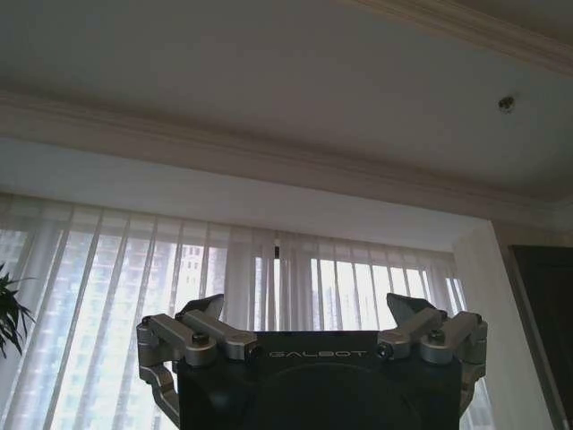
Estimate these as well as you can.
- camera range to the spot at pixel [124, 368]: 2148 mm
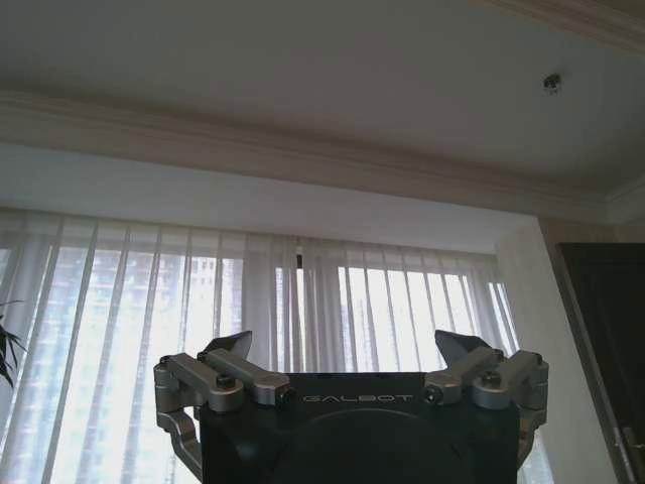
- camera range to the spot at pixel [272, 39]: 1530 mm
